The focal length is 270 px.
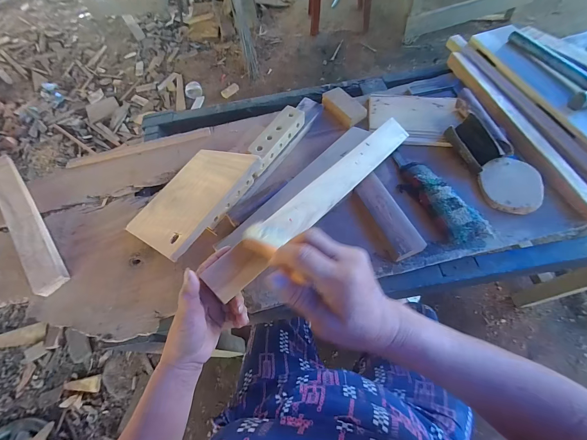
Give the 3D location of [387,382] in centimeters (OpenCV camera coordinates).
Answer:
(16.0, 27.6, 45.5)

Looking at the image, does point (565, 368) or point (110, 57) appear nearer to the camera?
point (565, 368)

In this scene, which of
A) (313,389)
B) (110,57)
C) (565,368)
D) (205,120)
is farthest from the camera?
(110,57)

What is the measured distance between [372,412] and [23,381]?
4.930 feet

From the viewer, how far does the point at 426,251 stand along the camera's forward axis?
1.420 feet

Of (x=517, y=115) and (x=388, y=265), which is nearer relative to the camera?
(x=388, y=265)

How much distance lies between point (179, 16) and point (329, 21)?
4.118 ft

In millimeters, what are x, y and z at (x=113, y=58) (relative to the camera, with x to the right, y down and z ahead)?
(-1464, -1311, 2182)

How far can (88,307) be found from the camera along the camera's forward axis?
447 mm

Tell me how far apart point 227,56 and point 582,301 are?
2.41m

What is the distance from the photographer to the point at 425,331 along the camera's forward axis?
8.84 inches

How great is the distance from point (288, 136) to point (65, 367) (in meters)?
1.34

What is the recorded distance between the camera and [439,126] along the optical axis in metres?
0.53

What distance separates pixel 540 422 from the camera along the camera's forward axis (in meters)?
0.20

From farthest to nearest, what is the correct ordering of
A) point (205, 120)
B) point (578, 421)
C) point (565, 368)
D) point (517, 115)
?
point (565, 368) > point (205, 120) > point (517, 115) > point (578, 421)

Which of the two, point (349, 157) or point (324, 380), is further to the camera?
point (349, 157)

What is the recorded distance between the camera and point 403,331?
221mm

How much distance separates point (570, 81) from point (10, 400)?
2.00 m

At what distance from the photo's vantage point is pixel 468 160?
1.575 ft

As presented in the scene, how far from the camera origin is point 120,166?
0.58 meters

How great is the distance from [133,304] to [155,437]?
209mm

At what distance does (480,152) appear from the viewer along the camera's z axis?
1.617ft

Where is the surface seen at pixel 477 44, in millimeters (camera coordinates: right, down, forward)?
(430, -409, 627)
